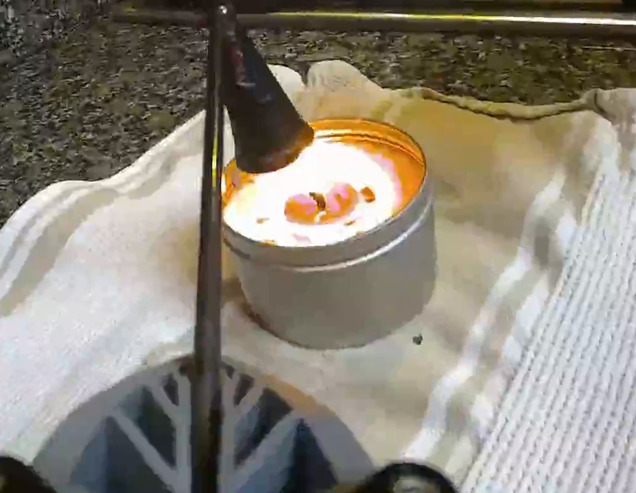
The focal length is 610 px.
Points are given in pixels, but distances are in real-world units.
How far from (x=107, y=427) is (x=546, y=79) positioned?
12.78 inches

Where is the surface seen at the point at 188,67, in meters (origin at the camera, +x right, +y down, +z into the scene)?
(-0.096, -0.138, 0.450)

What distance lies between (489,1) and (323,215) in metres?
0.28

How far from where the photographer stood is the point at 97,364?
0.23 metres

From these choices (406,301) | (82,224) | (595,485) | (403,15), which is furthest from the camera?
(403,15)

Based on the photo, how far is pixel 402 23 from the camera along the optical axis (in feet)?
1.39

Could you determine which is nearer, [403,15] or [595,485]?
[595,485]

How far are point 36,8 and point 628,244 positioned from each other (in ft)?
1.78

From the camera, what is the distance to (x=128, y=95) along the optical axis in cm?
43.2

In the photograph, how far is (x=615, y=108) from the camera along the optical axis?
28.3 cm

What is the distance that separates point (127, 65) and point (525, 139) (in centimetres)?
32.9

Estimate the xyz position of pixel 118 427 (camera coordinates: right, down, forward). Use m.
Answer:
(-0.029, 0.027, 0.087)

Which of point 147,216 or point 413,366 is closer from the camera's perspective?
point 413,366

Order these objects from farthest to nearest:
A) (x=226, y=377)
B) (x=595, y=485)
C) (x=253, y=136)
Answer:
(x=253, y=136), (x=595, y=485), (x=226, y=377)

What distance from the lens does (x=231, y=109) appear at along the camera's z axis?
0.20 m

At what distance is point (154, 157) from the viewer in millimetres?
348

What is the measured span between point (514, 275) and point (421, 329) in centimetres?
4.2

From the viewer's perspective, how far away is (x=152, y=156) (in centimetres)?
35.1

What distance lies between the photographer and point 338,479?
0.265ft

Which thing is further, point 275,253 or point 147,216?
point 147,216

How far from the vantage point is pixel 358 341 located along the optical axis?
226 mm

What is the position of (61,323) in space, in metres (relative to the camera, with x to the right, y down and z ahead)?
(-0.111, 0.036, 0.254)

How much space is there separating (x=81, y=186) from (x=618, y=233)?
24.7 cm
